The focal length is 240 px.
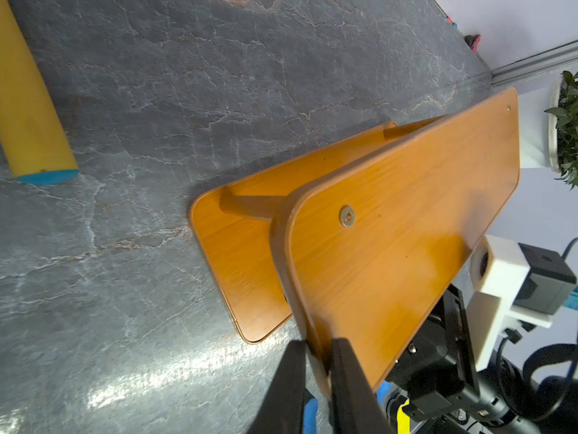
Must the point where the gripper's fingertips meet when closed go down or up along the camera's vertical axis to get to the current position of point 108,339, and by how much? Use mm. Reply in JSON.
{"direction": "down", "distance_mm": 27}

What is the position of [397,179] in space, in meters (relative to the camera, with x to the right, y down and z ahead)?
(0.051, -0.017, 0.110)

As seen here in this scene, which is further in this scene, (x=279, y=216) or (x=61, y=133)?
(x=61, y=133)

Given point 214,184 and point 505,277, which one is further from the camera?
point 214,184

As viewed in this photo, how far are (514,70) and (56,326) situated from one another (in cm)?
91.5

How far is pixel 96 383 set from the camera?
6.89 inches

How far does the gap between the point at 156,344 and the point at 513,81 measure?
0.88 m

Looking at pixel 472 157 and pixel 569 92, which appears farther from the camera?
pixel 569 92

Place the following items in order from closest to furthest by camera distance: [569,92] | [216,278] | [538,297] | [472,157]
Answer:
1. [538,297]
2. [472,157]
3. [216,278]
4. [569,92]

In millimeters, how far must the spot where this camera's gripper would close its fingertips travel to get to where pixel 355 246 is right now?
42

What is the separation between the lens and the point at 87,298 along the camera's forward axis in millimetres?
170

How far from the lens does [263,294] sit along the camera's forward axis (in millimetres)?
228

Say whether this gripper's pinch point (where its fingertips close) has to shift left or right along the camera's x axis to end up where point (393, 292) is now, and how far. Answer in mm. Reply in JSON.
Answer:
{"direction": "right", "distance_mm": 41}

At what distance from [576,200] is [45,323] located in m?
0.83

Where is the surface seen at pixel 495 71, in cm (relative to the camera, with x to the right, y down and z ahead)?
(54.9, -36.1, 58.7)

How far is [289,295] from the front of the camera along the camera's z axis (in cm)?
8.7

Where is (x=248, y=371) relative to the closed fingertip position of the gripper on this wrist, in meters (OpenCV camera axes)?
(-0.046, 0.085, 0.137)

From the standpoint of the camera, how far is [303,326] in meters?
0.09

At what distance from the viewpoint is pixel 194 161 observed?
7.85 inches

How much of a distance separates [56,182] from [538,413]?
0.34m

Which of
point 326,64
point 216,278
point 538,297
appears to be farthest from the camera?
point 326,64

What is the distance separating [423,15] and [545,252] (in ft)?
1.32

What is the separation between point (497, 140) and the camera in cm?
18.7

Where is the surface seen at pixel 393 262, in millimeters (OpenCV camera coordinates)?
(51, 21, 113)

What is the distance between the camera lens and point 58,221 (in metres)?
0.16

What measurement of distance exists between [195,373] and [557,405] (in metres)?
0.26

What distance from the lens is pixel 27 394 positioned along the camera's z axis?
15.9 cm
